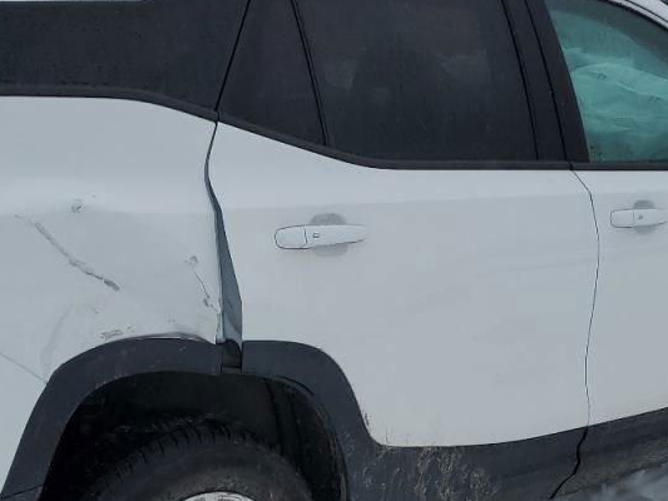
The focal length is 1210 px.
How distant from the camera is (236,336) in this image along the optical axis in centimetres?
259

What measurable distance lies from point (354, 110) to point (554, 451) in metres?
1.17

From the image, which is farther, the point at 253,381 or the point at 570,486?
the point at 570,486

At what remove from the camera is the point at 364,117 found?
2941 millimetres

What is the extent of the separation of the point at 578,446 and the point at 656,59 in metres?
1.22

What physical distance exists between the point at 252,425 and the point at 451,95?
1.00 meters

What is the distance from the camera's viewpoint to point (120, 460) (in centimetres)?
248

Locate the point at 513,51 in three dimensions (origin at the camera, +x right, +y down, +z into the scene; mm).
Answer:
(479, -534, 3344)

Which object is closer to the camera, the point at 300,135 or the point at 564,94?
the point at 300,135

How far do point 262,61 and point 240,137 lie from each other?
0.20 meters

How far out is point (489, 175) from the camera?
10.3 ft

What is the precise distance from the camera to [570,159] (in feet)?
11.2

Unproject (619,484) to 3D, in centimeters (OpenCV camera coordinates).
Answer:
(103, 85, 449)

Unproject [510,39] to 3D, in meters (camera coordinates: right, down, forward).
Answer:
(0.47, -0.57, 3.35)

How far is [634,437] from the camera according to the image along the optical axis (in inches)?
145

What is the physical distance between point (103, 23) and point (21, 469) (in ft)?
3.05

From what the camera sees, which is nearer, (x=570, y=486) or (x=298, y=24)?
(x=298, y=24)

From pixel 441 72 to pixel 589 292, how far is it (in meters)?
0.74

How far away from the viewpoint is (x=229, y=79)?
8.82 feet

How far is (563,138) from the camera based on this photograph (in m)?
3.40

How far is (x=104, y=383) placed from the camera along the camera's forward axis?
2421mm
